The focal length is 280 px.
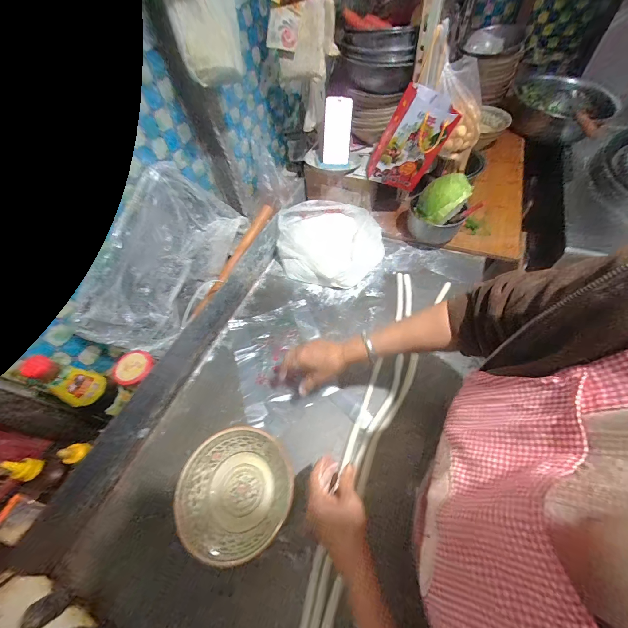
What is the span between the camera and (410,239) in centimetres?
87.4

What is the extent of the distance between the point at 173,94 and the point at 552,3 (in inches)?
70.15

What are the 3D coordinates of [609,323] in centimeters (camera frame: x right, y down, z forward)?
(20.0, 0.7, 18.9)

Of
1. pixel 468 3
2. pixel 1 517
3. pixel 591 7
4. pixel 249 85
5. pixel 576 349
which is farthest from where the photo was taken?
pixel 591 7

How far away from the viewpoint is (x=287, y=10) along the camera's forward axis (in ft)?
2.11

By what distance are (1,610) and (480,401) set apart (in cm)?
84.0

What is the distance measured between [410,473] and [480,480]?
1.131 ft

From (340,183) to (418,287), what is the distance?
1.274 ft

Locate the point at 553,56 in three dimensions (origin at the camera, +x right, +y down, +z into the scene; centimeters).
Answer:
(122.0, -131.0, 142.1)

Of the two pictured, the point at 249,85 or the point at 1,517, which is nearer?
the point at 1,517

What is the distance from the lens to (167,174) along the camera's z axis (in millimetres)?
596

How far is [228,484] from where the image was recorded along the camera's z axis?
0.53 m

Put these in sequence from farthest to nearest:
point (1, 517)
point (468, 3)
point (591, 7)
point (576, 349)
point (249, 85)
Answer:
point (591, 7)
point (468, 3)
point (249, 85)
point (1, 517)
point (576, 349)

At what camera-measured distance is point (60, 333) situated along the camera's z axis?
20.97 inches

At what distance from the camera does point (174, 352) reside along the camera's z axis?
23.98 inches

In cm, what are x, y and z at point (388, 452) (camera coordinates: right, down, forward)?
(14.7, 27.4, 55.5)

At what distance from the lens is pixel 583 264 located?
0.939 feet

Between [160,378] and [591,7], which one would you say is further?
[591,7]

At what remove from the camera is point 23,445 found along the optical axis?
20.88 inches

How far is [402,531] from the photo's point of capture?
1.593 ft

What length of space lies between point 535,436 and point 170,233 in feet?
2.26

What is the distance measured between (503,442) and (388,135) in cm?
73.9
